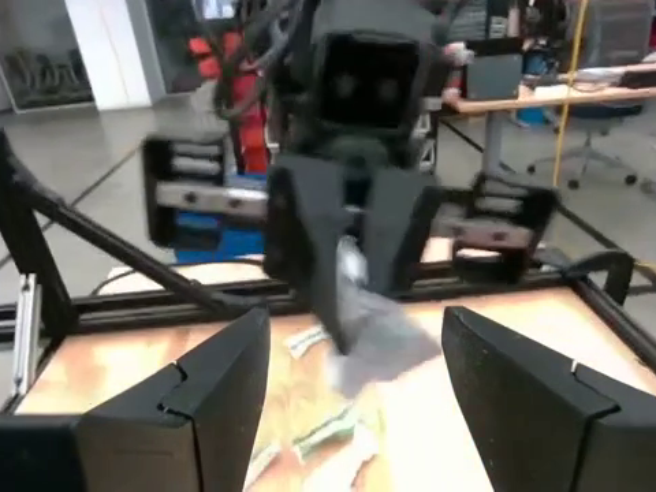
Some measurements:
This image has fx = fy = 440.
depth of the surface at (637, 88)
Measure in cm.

That's 211.8 centimeters.

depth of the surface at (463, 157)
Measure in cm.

That's 364.5 centimeters.

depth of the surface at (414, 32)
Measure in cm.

That's 18.4 centimeters.

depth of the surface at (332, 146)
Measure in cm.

That's 20.3 centimeters.

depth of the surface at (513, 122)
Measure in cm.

That's 442.4 centimeters.

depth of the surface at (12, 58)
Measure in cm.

That's 526.8 centimeters.

